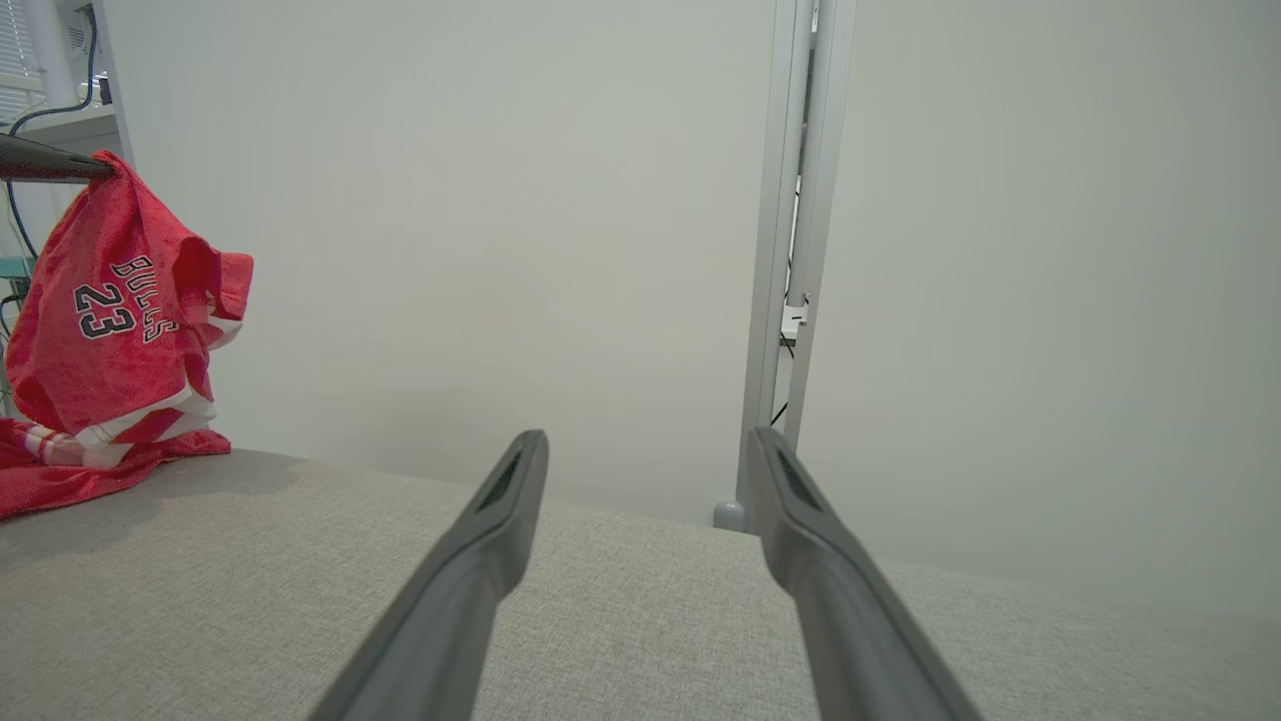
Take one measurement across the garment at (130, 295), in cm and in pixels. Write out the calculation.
Real span ~ 23.4 cm
Endpoints: (106, 493), (145, 183)
Span in the image = sqrt((145 - 106)**2 + (493 - 183)**2) = 312 px
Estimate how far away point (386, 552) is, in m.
0.29
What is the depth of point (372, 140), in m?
0.62
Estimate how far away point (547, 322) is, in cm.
61.7
